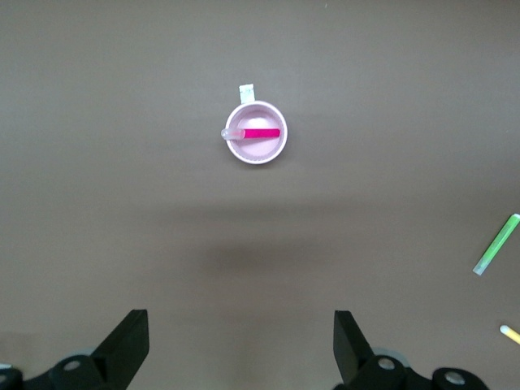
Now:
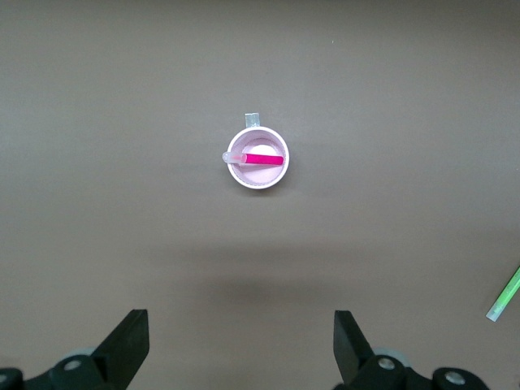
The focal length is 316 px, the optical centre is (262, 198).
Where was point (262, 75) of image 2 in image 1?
[254, 44]
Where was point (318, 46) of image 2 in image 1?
[311, 11]
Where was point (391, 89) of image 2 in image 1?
[386, 55]
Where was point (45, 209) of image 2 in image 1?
[43, 192]
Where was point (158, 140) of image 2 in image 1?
[152, 117]
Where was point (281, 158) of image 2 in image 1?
[278, 131]
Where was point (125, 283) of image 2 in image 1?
[131, 260]
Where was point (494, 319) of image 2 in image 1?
[480, 273]
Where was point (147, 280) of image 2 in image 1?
[153, 256]
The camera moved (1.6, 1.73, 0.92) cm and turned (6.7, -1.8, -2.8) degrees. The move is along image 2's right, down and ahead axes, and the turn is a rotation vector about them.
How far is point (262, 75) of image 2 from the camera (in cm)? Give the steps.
Same point in image 1: (254, 44)
Lens distortion: small
Corrected for the turn = (254, 44) rotated by (-6.7, 1.8, 2.8) degrees = (270, 87)
Disparity in y = 87 - 75 = 12 px
Pixels from centre = 87 - 198 = -111 px
Depth = (focal length · move down - pixels from centre · move ahead) / disparity = (316 · 1.73 - (-111) · 0.92) / 12 = (546.68 - (-102.12)) / 12 = 648.8 / 12 = 54.1 cm
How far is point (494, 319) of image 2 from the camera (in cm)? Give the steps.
Same point in image 1: (480, 273)
Lens distortion: small
Corrected for the turn = (480, 273) rotated by (-6.7, 1.8, 2.8) degrees = (499, 327)
Disparity in y = 327 - 319 = 8 px, too small to triangulate
Depth ≈ 55.2 cm
